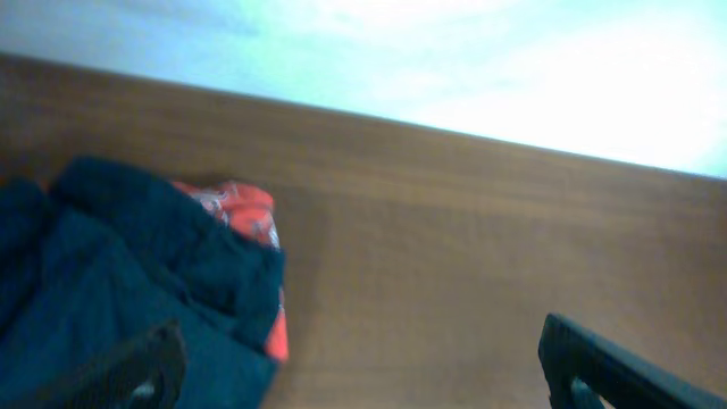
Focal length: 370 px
In this photo, of the point at (x=142, y=105) and the point at (x=640, y=362), the more distant one is the point at (x=142, y=105).
In this photo, of the point at (x=556, y=275) and the point at (x=644, y=392), the more distant one is the point at (x=556, y=275).
In this photo, of the point at (x=638, y=299) and the point at (x=337, y=359), the more distant one is the point at (x=638, y=299).
